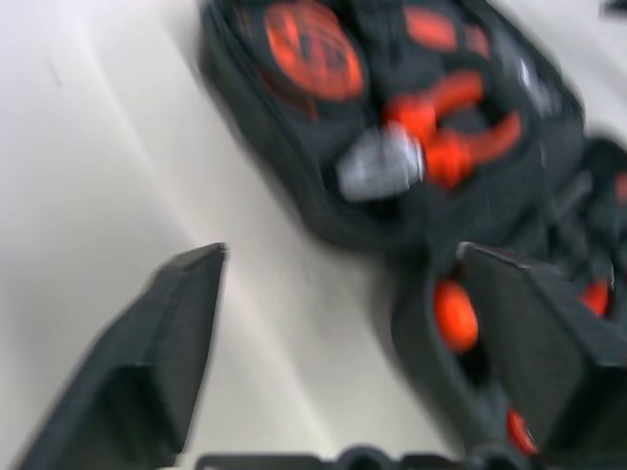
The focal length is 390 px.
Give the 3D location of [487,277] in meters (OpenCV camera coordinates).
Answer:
(0.041, 0.010, 0.090)

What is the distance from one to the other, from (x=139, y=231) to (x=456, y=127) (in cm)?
15.4

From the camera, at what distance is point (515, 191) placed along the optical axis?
190mm

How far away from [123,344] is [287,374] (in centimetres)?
7.5

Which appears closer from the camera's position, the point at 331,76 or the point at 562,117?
the point at 331,76

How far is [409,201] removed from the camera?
156 mm

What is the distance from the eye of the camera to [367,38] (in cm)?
19.4

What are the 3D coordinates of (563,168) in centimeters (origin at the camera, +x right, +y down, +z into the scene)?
(14.4, -3.9, 21.8)

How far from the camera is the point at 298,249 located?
5.98 inches

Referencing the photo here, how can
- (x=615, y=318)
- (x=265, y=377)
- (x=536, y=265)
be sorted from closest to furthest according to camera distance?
(x=536, y=265) < (x=265, y=377) < (x=615, y=318)

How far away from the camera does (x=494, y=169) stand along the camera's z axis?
18.9cm

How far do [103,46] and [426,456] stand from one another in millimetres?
180

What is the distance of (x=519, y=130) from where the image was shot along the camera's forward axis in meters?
0.21

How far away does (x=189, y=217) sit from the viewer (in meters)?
0.14

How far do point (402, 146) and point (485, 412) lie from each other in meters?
0.11

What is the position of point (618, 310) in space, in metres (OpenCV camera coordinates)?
(0.151, 0.036, 0.187)

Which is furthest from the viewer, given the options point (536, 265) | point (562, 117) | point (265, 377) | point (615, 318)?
point (562, 117)

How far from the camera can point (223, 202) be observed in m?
0.15

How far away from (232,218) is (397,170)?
0.07 m

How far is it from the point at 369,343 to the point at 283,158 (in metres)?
0.08

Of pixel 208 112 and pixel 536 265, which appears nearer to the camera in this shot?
pixel 536 265

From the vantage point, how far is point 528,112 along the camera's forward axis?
22.7 centimetres

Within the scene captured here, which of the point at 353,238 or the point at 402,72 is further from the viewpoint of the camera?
the point at 402,72
